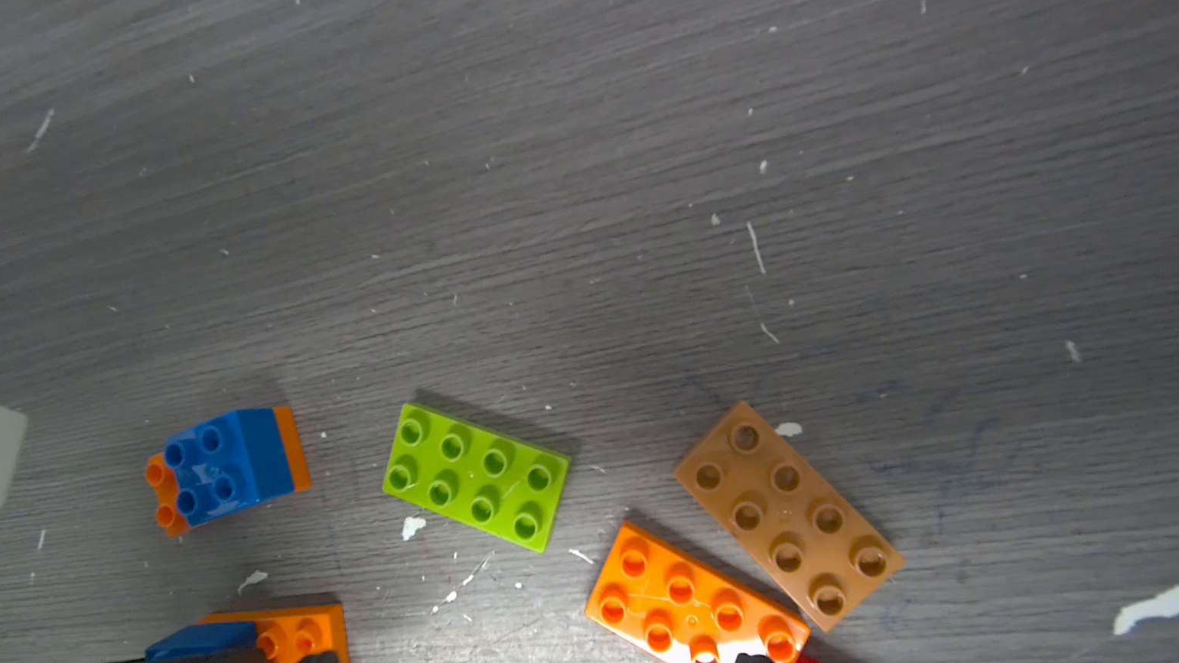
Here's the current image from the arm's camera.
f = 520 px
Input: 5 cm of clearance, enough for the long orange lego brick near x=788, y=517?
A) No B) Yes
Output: B) Yes
